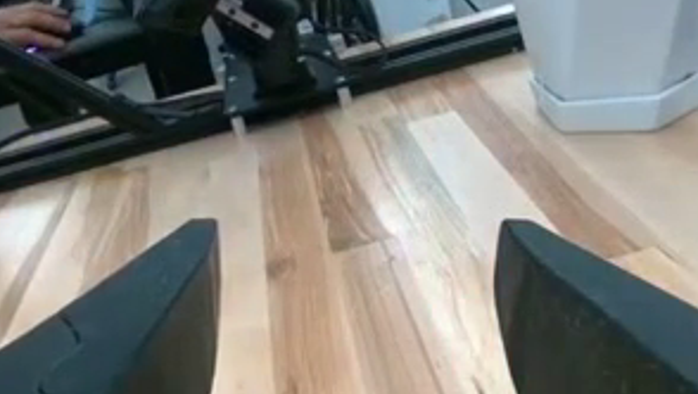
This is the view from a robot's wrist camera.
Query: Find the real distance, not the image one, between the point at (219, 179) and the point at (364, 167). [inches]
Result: The Euclidean distance from the point at (219, 179) to the point at (364, 167) measures 4.8 inches.
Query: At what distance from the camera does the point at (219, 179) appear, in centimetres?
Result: Looking through the camera, the point at (219, 179) is about 60.5 centimetres away.
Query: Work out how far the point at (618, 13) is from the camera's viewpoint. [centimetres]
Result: The distance between the lens and the point at (618, 13) is 51.6 centimetres.
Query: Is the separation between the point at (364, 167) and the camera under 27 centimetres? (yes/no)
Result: no
